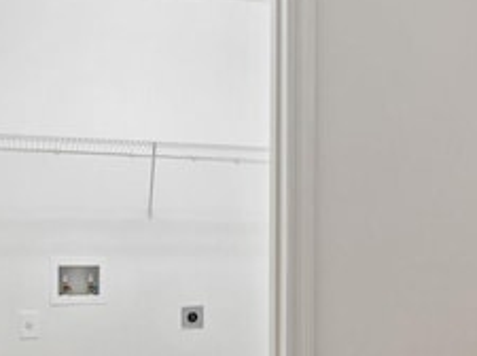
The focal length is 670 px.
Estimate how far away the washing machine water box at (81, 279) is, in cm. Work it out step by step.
Edge pixels: (52, 282), (104, 282)
Physical size ≈ 24.5 cm
Size in the image = 104 - 52 = 52 px
Depth = focal length · physical size / size in the image = 670 · 24.5 / 52 = 315.7 cm
